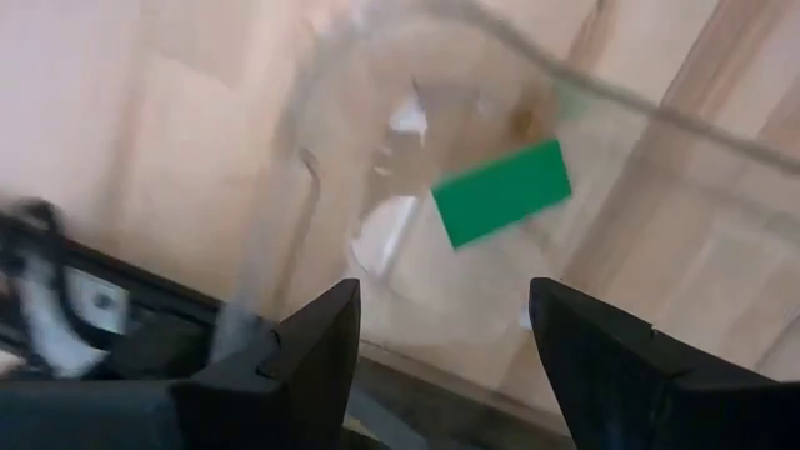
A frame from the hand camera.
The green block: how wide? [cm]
~3.1cm
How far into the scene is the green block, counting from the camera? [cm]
~18.4cm
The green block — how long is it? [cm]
~6.3cm
